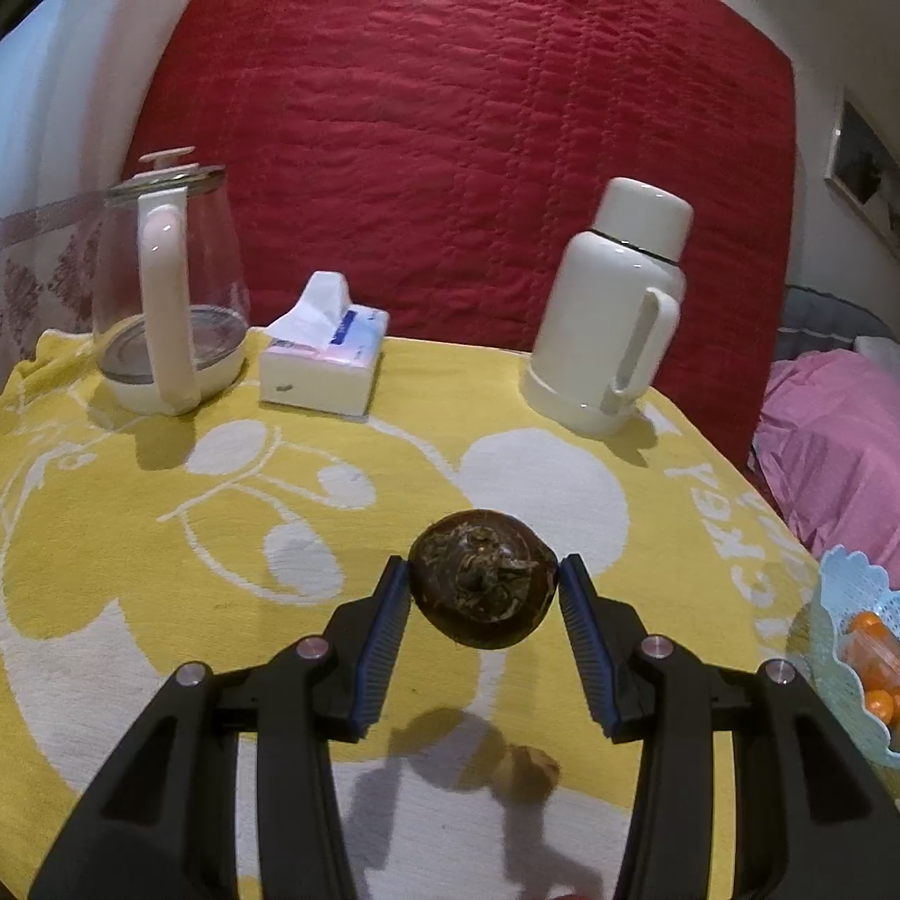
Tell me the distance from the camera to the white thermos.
~34.0 cm
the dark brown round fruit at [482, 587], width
~4.2 cm
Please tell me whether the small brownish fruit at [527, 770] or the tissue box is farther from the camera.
the tissue box
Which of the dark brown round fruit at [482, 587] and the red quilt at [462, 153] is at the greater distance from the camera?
the red quilt
